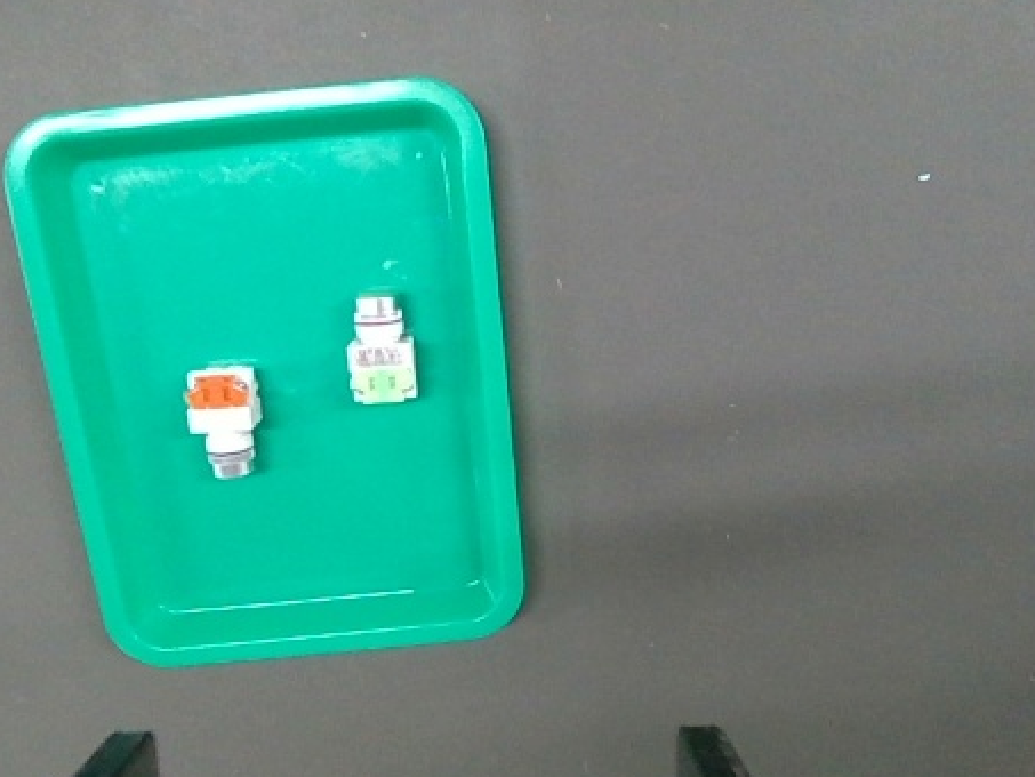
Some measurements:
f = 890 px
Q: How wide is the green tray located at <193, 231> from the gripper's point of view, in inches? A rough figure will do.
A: 10 inches.
